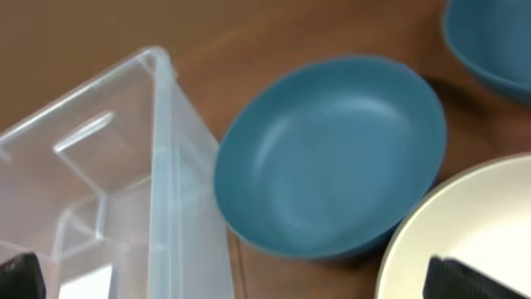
Taken left-right from the claw, the cream plate at pixel (526, 246) is located 181 millimeters right.
The approach depth from the fingertips to the cream plate at pixel (526, 246) is about 131 millimeters.
